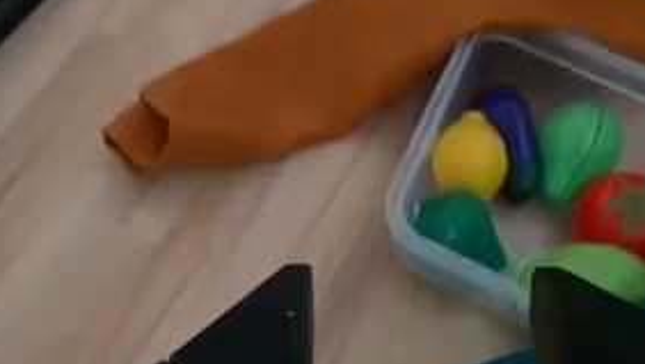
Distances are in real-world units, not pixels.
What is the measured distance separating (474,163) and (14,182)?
259mm

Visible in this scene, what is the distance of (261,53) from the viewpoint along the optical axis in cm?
46.5

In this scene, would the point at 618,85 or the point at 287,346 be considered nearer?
the point at 287,346

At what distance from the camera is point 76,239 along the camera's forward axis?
0.413 meters

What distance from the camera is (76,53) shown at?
469mm

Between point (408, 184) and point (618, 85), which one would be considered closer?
point (408, 184)

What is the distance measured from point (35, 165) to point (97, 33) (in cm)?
10.0

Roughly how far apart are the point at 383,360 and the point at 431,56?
17.3 centimetres

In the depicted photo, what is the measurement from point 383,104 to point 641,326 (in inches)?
14.72

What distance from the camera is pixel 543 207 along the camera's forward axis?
1.472 ft

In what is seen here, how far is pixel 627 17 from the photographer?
503 mm

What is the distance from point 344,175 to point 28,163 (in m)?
0.182

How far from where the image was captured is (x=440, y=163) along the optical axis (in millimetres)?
419

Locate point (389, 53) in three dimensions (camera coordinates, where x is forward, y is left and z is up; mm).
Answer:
(440, -41, 76)

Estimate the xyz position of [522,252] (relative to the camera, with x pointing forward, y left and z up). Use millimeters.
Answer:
(434, -119, -42)

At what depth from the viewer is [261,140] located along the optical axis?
43.4cm

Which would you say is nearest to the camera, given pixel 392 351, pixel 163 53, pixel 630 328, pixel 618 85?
pixel 630 328

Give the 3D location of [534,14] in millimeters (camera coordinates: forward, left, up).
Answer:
(420, -122, 96)

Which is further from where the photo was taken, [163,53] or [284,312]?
[163,53]

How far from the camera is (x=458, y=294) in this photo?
0.414 metres

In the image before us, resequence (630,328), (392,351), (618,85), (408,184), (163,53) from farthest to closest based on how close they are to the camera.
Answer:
(163,53), (618,85), (392,351), (408,184), (630,328)

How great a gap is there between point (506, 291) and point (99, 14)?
312mm

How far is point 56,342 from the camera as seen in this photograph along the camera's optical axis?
387 mm
